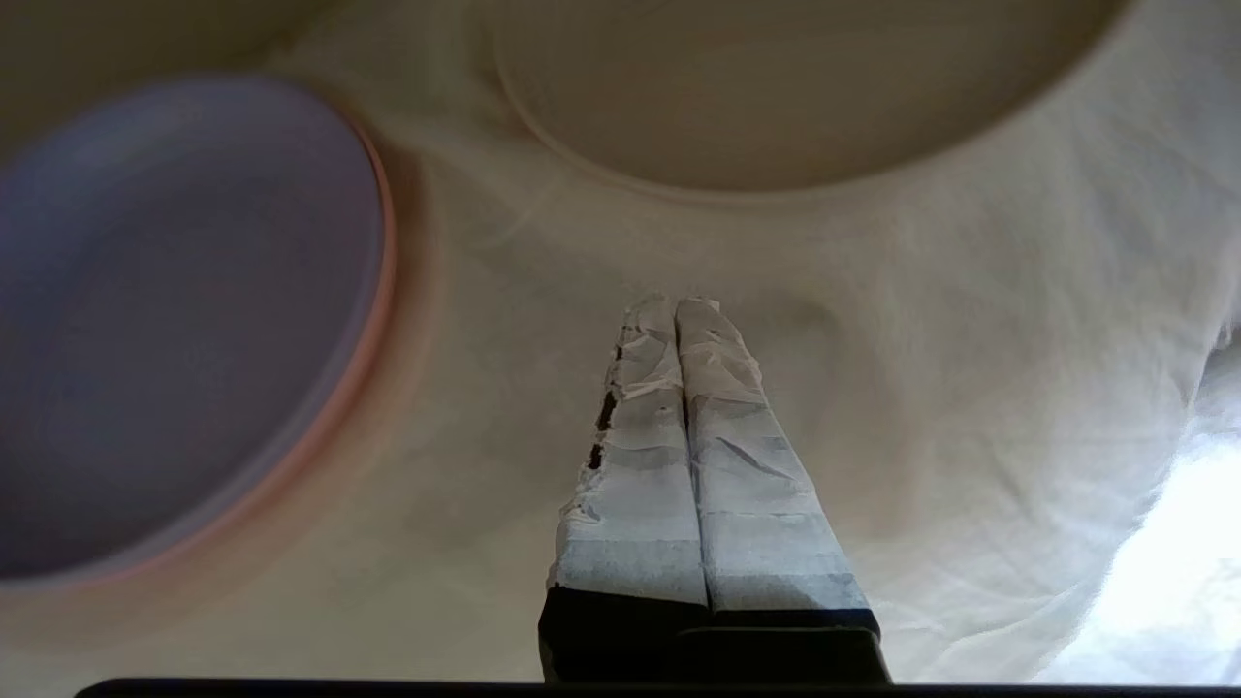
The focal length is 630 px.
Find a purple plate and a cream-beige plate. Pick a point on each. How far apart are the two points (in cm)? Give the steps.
Purple plate: at (185, 319), depth ≈ 24.5 cm
Cream-beige plate: at (776, 88), depth ≈ 22.2 cm
Difference across the image ≈ 23.9 cm
Depth difference = 24.5 − 22.2 = 2.3 cm
Total distance = √(difference across the image² + depth difference²) = √(23.9² + 2.3²) = 24.0 cm
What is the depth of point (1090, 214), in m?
0.21
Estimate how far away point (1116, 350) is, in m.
0.23
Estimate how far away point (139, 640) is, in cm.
20.7
